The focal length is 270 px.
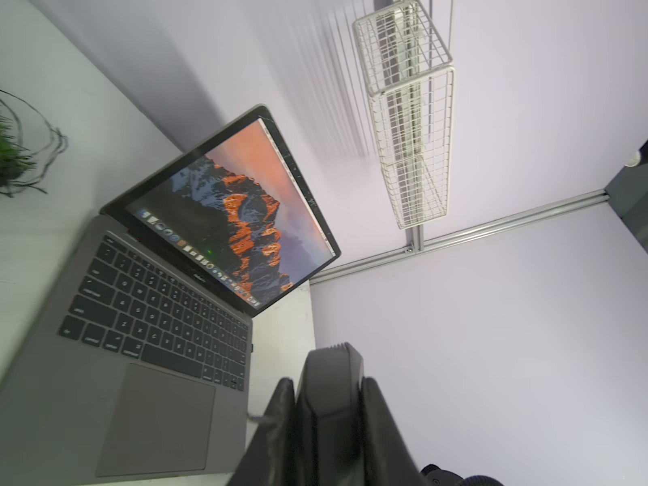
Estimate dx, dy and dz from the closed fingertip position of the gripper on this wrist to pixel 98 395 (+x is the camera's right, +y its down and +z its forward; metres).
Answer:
(-0.203, 0.077, 0.153)

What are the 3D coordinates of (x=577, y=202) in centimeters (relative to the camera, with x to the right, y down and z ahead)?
(76.0, -11.3, 79.5)

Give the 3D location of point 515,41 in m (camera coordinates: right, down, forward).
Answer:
(0.299, -0.294, 0.413)

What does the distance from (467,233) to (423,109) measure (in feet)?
1.682

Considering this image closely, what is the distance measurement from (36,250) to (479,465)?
89.1 centimetres

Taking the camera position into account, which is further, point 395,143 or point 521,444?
point 521,444

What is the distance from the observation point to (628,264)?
705 mm

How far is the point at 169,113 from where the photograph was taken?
17.28 inches

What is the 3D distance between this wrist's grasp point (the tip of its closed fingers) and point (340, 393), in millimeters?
15

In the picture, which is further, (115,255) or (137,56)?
(137,56)

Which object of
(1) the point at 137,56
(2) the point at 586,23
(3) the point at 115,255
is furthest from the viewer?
(2) the point at 586,23

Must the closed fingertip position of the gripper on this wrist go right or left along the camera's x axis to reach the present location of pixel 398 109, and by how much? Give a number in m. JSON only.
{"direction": "right", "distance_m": 0.126}

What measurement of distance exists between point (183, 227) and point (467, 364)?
767 mm

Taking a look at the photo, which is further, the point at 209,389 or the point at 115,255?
the point at 209,389

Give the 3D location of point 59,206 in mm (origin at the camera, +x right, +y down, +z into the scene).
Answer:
(-251, -32, 264)

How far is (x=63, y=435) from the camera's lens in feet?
0.722

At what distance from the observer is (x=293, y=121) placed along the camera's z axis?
484 millimetres

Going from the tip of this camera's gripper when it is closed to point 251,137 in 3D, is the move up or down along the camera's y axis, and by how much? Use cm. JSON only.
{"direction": "up", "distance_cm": 16.2}

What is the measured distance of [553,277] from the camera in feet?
2.467

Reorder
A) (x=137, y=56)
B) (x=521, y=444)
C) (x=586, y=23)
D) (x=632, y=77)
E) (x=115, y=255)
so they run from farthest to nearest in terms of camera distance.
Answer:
1. (x=521, y=444)
2. (x=632, y=77)
3. (x=586, y=23)
4. (x=137, y=56)
5. (x=115, y=255)

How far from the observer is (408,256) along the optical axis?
911 millimetres

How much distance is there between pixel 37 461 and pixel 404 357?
763mm

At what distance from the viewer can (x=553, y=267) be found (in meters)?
0.761

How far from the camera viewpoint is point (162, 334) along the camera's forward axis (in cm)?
32.7

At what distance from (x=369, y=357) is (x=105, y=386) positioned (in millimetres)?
697

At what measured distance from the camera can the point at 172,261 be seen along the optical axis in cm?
36.9

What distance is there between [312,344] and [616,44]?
87.7 cm
